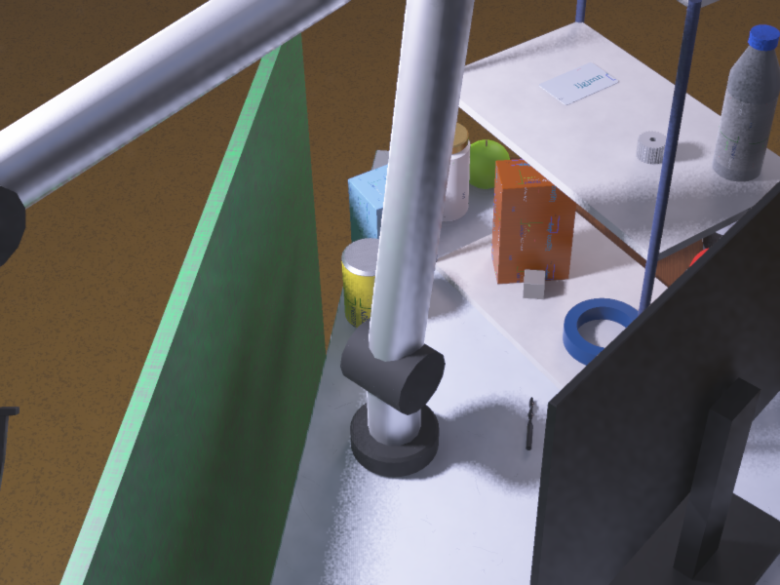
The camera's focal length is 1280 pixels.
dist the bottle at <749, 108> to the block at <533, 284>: 0.45m
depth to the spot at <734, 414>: 1.25m
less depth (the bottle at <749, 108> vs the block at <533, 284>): the bottle
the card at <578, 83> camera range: 1.59m
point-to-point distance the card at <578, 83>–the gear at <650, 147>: 0.17m
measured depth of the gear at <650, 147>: 1.45m
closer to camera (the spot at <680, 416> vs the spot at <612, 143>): the spot at <680, 416>
